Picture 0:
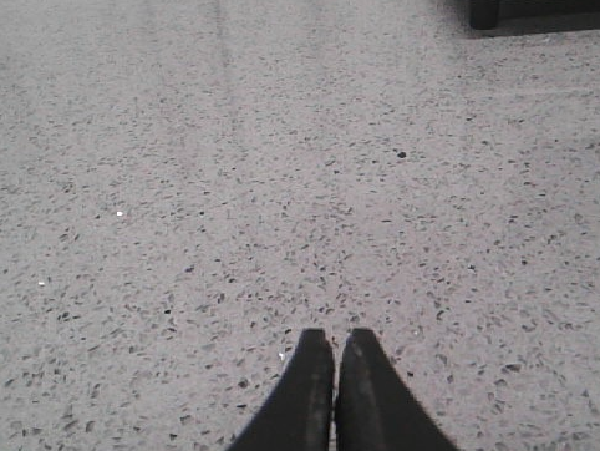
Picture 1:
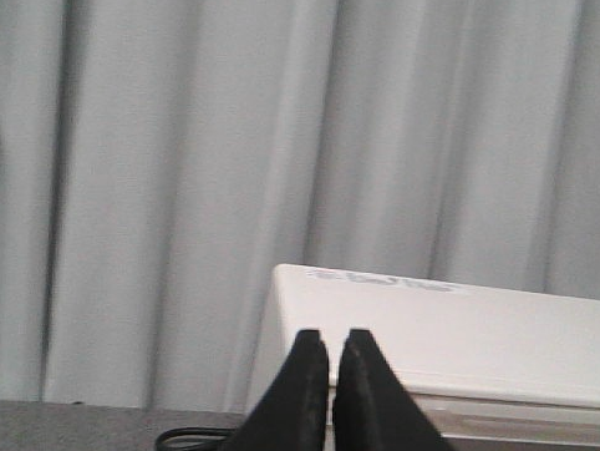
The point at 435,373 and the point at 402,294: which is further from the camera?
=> the point at 402,294
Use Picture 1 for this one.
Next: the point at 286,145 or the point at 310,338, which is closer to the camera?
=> the point at 310,338
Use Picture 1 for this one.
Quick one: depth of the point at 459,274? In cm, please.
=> 69.0 centimeters
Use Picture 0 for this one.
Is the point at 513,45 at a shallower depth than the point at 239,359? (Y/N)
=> N
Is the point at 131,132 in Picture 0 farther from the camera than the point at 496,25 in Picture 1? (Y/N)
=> N
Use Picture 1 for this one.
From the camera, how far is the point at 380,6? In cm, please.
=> 62.4 centimeters
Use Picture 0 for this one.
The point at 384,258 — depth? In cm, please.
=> 20.5 centimeters
